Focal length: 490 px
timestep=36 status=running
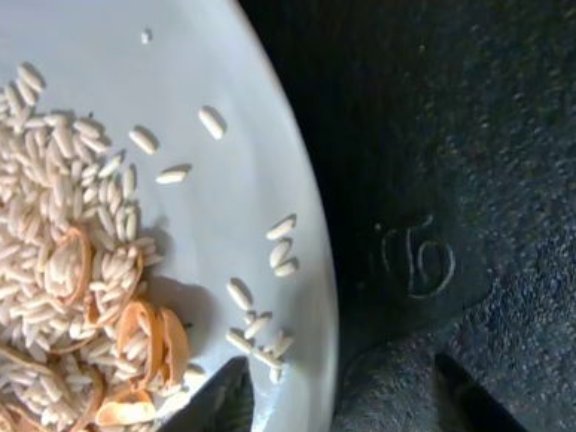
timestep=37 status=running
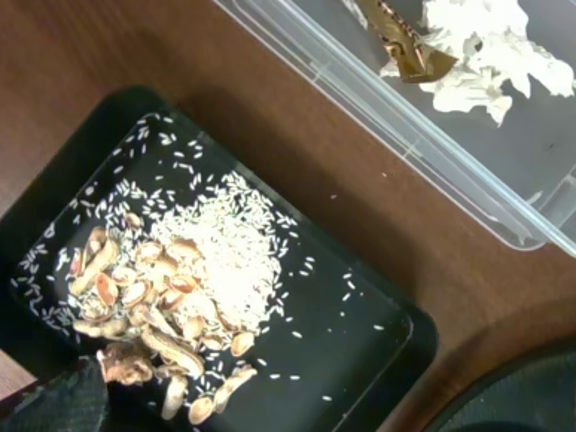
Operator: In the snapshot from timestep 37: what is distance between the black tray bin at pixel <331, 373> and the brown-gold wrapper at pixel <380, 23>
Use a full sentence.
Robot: The Euclidean distance from the black tray bin at pixel <331, 373> to the brown-gold wrapper at pixel <380, 23> measures 24.6 cm.
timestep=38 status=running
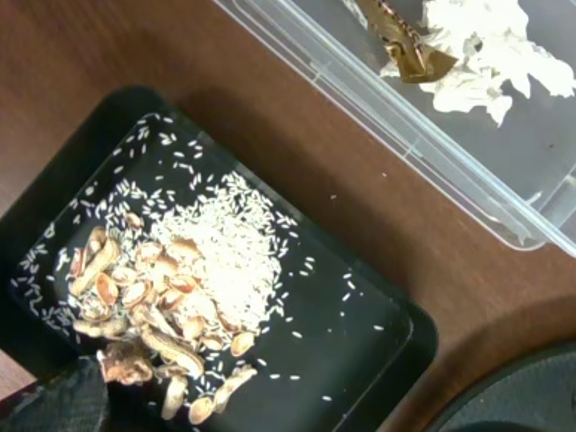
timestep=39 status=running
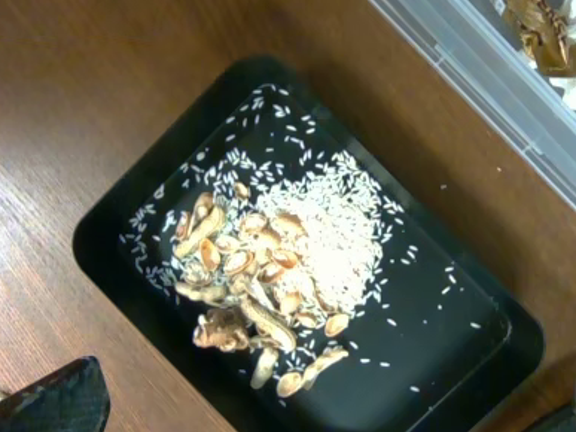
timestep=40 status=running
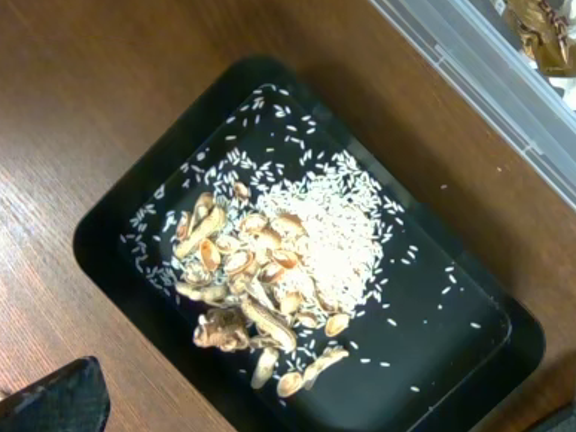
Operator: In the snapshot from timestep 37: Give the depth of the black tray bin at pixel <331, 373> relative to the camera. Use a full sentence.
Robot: From where the picture was taken, the black tray bin at pixel <331, 373> is about 34.8 cm away.
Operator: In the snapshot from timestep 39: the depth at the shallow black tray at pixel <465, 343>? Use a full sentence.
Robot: The estimated depth of the shallow black tray at pixel <465, 343> from the camera is 32.6 cm.
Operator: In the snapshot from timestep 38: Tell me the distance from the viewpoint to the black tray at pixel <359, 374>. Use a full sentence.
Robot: The depth at the black tray at pixel <359, 374> is 34.7 cm.
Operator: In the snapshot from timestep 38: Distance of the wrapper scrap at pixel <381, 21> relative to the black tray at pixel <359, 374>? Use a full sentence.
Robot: The segment joining the black tray at pixel <359, 374> and the wrapper scrap at pixel <381, 21> has a length of 24.6 cm.
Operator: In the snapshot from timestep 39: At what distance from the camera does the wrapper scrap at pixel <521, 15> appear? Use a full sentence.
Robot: From where the picture was taken, the wrapper scrap at pixel <521, 15> is about 28.3 cm away.
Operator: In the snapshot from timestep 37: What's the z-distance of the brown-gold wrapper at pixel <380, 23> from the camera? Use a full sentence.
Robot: The distance from the camera to the brown-gold wrapper at pixel <380, 23> comes out to 31.5 cm.
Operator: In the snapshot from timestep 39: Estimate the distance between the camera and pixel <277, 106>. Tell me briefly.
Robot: The camera sees pixel <277, 106> at a depth of 34.3 cm.
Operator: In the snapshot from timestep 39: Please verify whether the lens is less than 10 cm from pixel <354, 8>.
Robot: no
